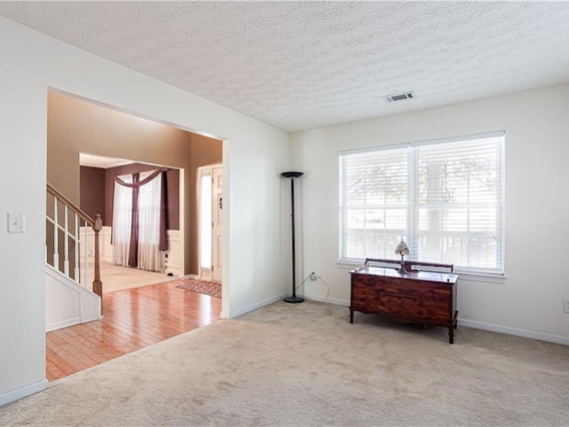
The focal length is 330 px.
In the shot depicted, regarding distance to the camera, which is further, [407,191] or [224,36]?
[407,191]

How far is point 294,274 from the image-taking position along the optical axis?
185 inches

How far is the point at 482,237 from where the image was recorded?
11.9 feet

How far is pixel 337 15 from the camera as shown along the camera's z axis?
205 centimetres

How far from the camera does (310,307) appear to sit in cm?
433

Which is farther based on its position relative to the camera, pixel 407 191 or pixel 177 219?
pixel 177 219

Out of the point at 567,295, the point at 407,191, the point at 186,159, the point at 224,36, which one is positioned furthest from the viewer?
the point at 186,159

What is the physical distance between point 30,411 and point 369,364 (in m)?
2.33

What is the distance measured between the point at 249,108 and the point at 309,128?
116cm

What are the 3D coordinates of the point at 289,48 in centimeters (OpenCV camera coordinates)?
(3, -121, 245)

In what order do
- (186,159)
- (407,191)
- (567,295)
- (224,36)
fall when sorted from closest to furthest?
(224,36) → (567,295) → (407,191) → (186,159)

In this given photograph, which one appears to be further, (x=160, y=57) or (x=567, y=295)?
(x=567, y=295)

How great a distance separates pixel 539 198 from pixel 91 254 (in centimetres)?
896

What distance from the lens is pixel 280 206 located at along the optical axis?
15.8ft

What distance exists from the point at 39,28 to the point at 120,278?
5114 millimetres

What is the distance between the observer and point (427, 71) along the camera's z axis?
2.88 meters

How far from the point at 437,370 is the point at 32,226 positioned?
10.2 feet

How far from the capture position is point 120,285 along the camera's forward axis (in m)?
5.70

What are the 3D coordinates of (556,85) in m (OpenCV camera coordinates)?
(2.56, -1.21, 3.23)

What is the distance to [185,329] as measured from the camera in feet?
11.5

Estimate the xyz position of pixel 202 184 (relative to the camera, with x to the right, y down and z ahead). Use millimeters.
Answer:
(-1555, -543, 6263)

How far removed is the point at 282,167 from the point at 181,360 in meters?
2.93

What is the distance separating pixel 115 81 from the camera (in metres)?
2.65
